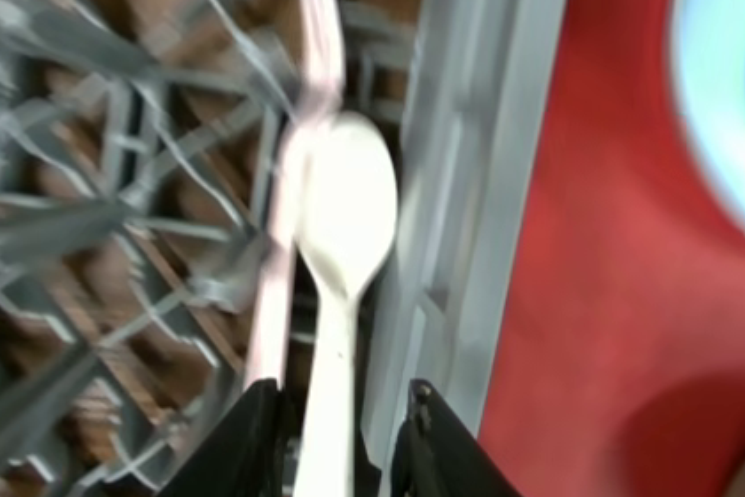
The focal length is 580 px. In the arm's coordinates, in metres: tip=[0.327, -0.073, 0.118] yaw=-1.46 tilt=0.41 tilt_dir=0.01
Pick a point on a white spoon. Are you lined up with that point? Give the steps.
White spoon: at (348, 224)
Spot straight below the gripper: (330, 297)
Gap right in the picture ≈ 0.006 m
Gap up in the picture ≈ 0.024 m
Picture right, in the arm's axes = (cos(yaw), sin(yaw)) = (cos(-1.46), sin(-1.46)) = (0.111, -0.994)
Picture up, in the arm's axes = (-sin(yaw), cos(yaw)) = (0.994, 0.111)
Move = gap right × picture right + gap up × picture up = 0.006 × (0.111, -0.994) + 0.024 × (0.994, 0.111) = (0.025, -0.003) m
Target = tip + move = (0.327, -0.073) + (0.025, -0.003) = (0.352, -0.076) m
Length of the move = √(0.025² + (-0.003)²) = 0.025 m
Lined up (within 0.02 m)? 0.025 ≥ 0.02, so no
